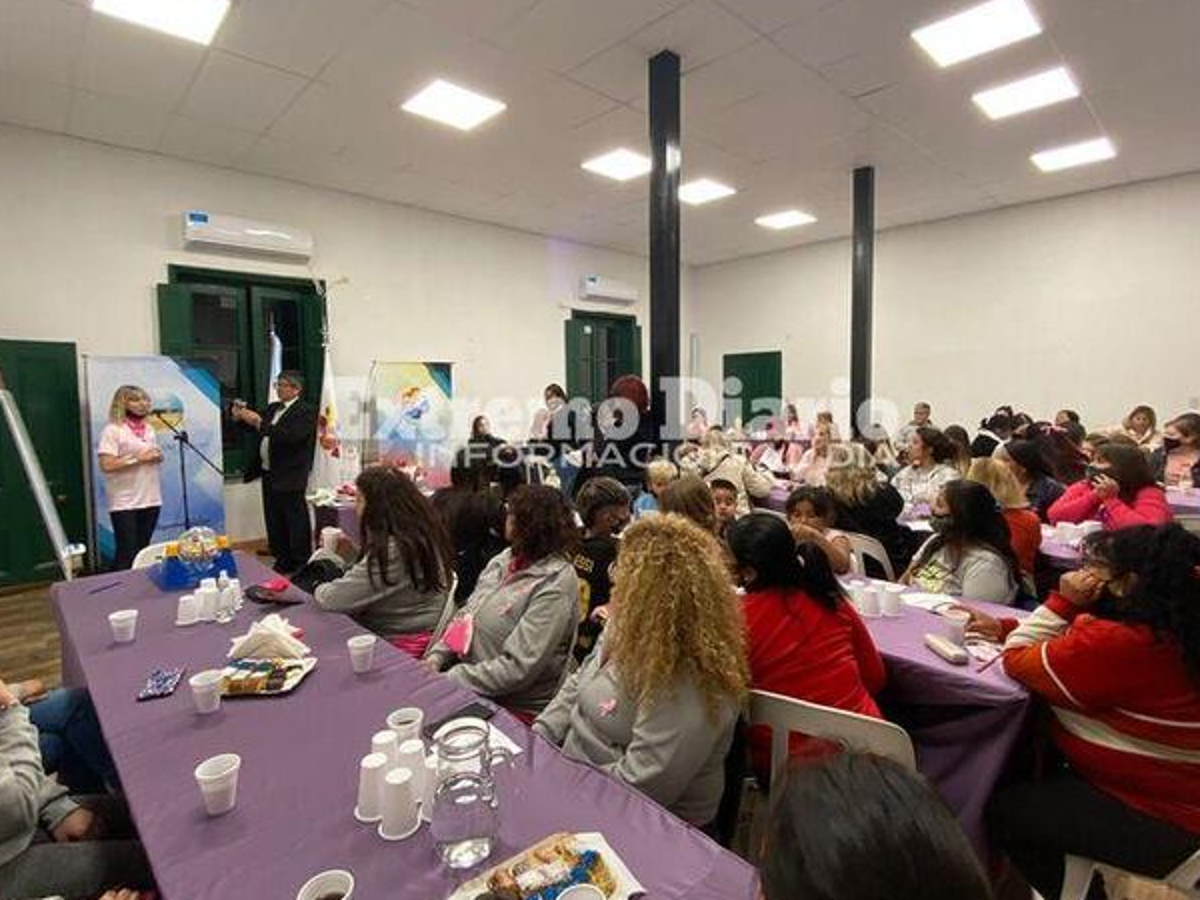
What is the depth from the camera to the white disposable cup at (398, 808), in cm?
119.6
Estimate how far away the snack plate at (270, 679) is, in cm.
185.2
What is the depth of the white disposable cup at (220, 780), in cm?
126.2
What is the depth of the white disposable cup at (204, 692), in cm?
165.7
